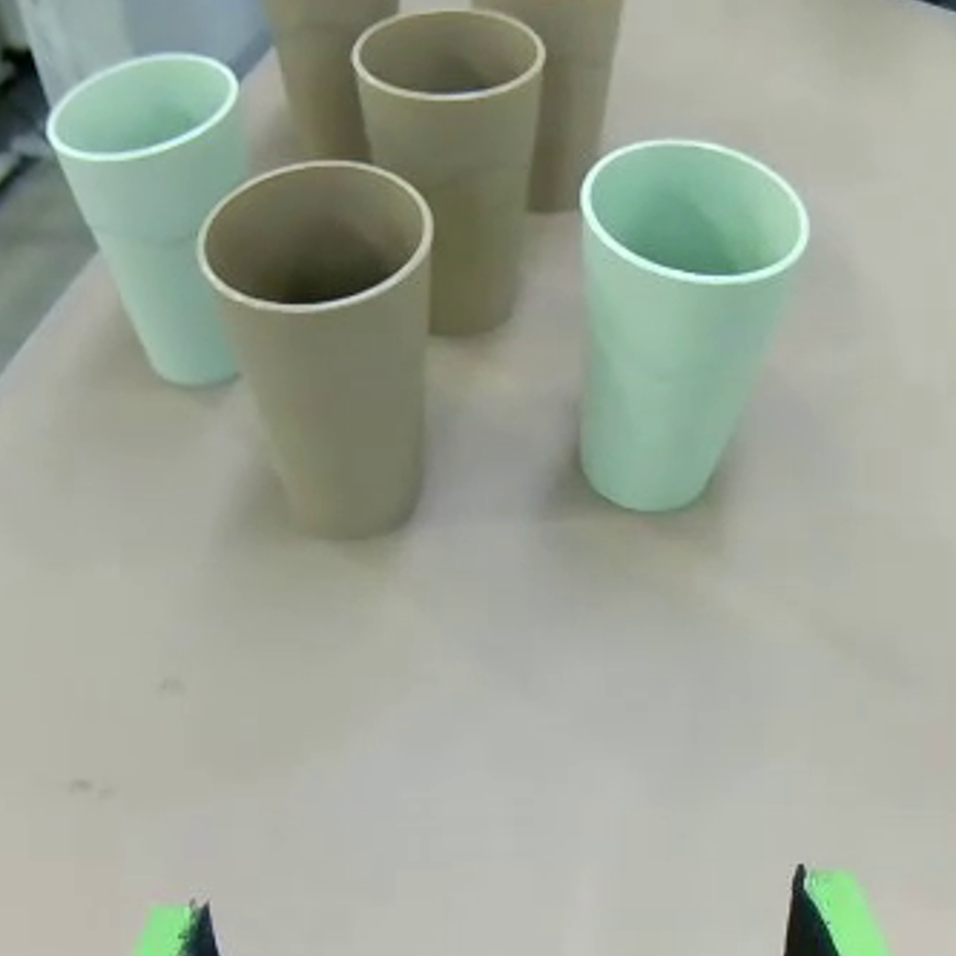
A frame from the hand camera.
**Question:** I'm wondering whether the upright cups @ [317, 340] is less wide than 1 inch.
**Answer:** nope

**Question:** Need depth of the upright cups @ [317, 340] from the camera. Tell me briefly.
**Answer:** Seen from the camera, the upright cups @ [317, 340] lies at a depth of 16.0 inches.

